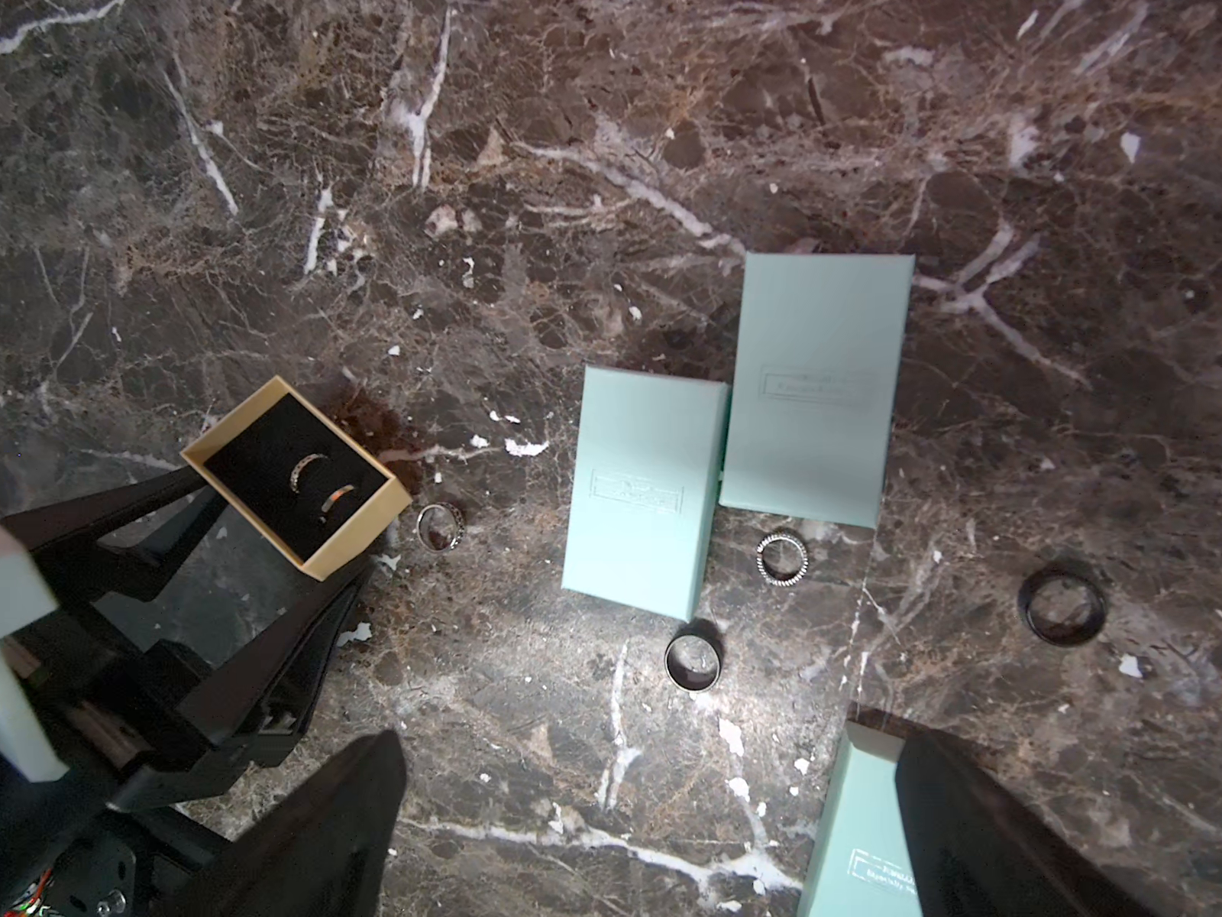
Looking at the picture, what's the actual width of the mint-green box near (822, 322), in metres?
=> 0.050 metres
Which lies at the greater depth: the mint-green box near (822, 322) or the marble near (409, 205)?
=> the marble
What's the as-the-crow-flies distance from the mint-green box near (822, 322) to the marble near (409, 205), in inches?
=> 7.6 inches
